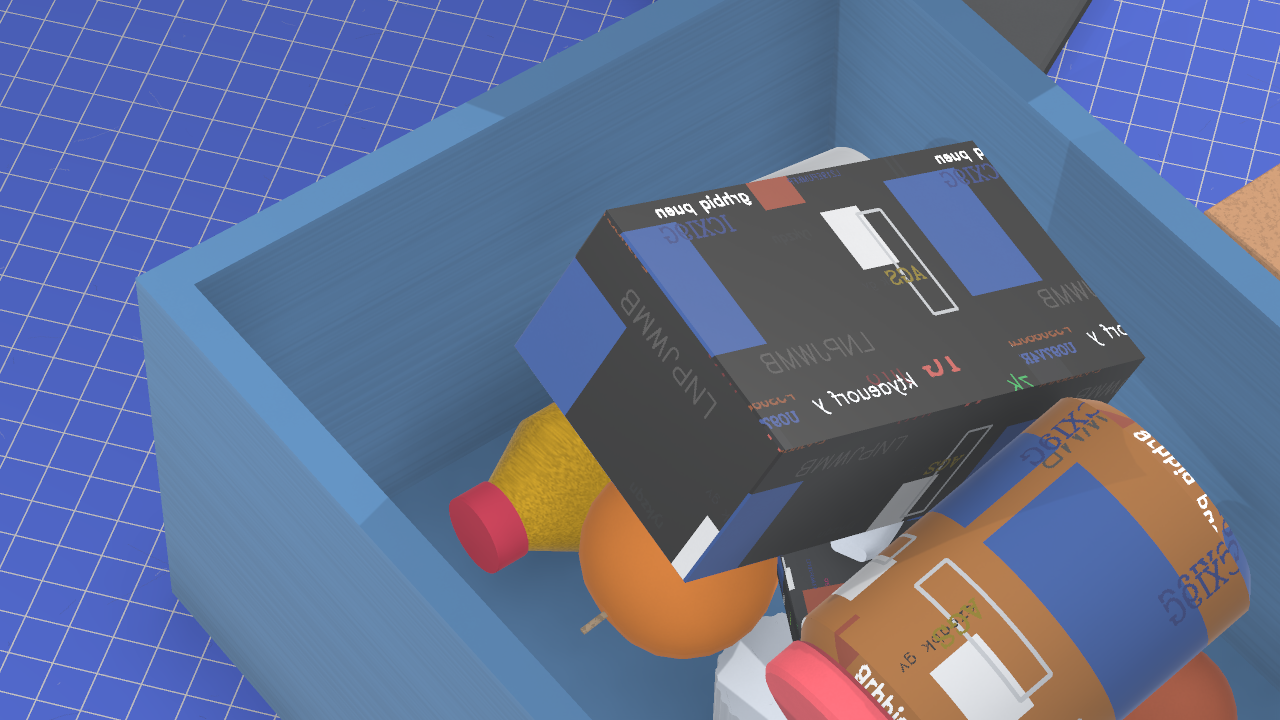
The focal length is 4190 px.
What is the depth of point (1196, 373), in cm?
141.8
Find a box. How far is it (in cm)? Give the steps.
Location: (816, 350)
Edges: (729, 186), (927, 512)
Apparent size = √((927 - 729)² + (512 - 186)²) = 381 px
True size ≈ 12.6 cm
Distance = focal length · true size / apparent size = 4190 · 12.6 / 381 = 138.6 cm
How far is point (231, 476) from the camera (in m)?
1.383
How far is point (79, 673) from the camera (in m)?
1.477
